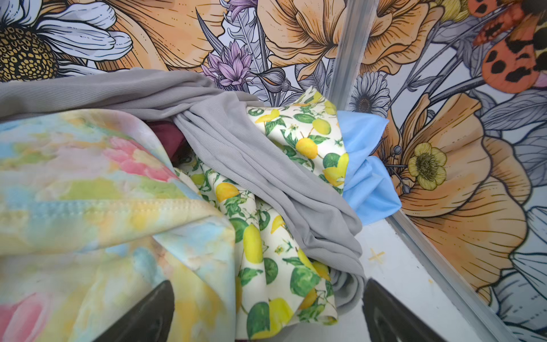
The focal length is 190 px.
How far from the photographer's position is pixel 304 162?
0.210m

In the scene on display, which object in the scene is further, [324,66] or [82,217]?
[324,66]

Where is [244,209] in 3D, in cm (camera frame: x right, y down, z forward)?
(-1.8, 2.0, 14.7)

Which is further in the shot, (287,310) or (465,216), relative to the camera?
(465,216)

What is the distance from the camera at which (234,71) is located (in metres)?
0.382

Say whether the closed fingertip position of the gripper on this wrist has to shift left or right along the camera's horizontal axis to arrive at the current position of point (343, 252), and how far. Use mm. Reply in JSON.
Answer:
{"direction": "right", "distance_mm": 72}

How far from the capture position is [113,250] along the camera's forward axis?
0.121m

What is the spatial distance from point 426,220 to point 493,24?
230 millimetres

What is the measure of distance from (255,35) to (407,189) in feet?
1.216

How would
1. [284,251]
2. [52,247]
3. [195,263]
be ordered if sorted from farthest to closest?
[284,251], [195,263], [52,247]

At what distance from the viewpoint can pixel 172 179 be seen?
0.388ft

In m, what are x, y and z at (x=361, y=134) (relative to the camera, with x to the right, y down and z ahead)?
(0.113, -0.053, 0.232)

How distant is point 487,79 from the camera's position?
0.209m

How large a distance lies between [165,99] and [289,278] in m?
0.189

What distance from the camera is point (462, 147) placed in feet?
0.785

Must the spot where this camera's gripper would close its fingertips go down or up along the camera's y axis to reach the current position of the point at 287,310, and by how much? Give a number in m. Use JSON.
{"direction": "down", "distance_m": 0.027}

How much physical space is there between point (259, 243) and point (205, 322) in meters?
0.052

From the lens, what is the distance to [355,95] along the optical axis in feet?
1.361

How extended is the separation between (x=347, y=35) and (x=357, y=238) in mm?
362

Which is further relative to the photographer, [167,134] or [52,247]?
[167,134]

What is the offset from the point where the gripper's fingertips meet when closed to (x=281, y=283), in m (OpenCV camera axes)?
(0.010, 0.016, 0.038)

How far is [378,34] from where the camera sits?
339 mm

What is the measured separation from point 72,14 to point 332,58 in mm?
446

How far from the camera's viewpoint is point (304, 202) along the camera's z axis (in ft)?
0.611

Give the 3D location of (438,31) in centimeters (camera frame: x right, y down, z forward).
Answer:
(22.2, -18.2, 24.9)

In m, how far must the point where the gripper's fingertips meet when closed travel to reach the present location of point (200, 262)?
0.043

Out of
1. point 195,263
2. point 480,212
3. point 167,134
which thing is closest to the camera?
point 195,263
